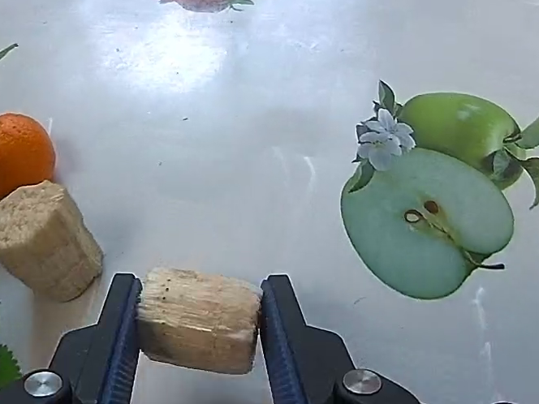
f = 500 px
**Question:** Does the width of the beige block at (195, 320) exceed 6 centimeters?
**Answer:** No.

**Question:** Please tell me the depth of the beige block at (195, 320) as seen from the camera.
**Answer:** Roughly 10.8 centimeters.

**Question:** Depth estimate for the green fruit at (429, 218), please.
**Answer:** Roughly 15.1 centimeters.

